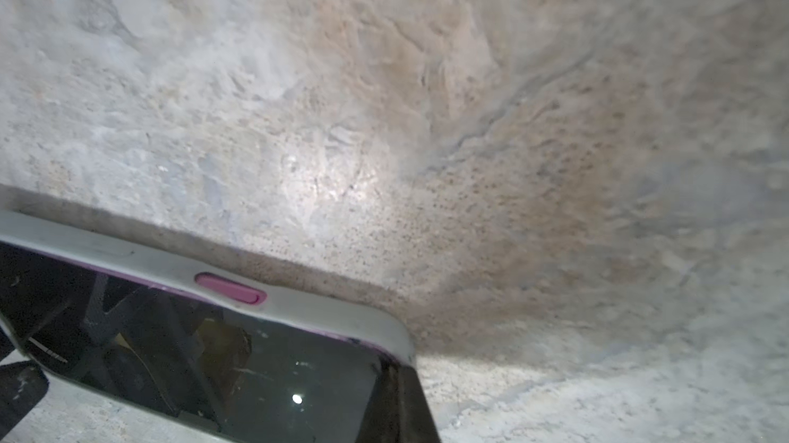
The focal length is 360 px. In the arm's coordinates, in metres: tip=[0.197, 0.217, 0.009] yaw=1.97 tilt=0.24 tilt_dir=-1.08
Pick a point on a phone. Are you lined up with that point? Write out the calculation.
Phone: at (250, 360)
Where the gripper would land: (394, 352)
Offset right in the image ~ -0.044 m
Offset up in the image ~ -0.006 m
Image right, in the arm's axes = (cos(yaw), sin(yaw)) = (cos(1.97), sin(1.97)) = (-0.389, 0.921)
Image up, in the arm's axes = (-sin(yaw), cos(yaw)) = (-0.921, -0.389)
Move = offset right * image right + offset up * image up = -0.044 * (-0.389, 0.921) + (-0.006) * (-0.921, -0.389) = (0.023, -0.038) m
Goal = tip + move = (0.197, 0.217) + (0.023, -0.038) = (0.220, 0.179) m
Distance to move = sqrt(0.023**2 + (-0.038)**2) = 0.044 m
Lined up (within 0.02 m)? 0.044 >= 0.02, so no
